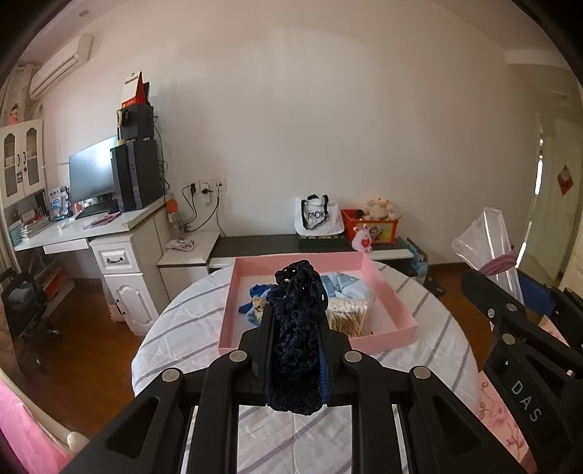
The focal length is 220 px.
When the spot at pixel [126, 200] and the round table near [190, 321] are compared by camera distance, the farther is the spot at pixel [126, 200].
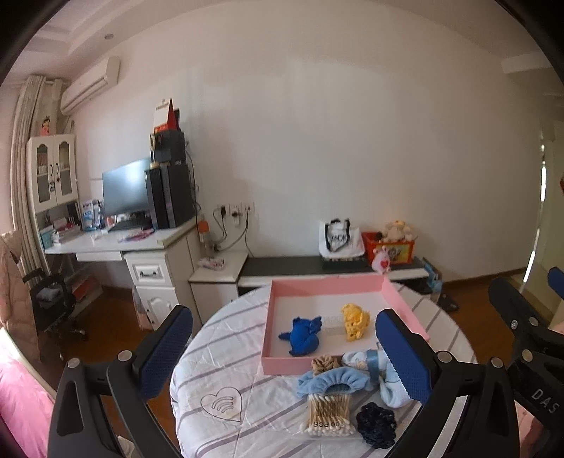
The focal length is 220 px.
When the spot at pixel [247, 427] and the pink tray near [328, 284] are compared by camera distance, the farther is the pink tray near [328, 284].
